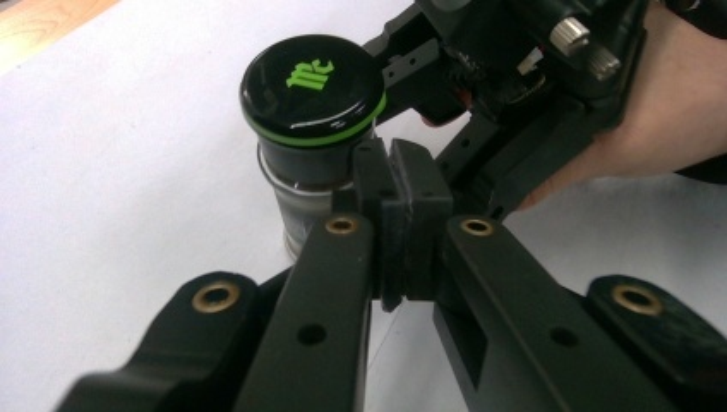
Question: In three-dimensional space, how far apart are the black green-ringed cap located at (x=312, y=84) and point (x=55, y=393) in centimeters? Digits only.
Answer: 17.1

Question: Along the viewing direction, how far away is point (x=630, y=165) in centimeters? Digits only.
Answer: 13.7

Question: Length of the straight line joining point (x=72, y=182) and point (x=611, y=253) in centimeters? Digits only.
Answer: 30.2

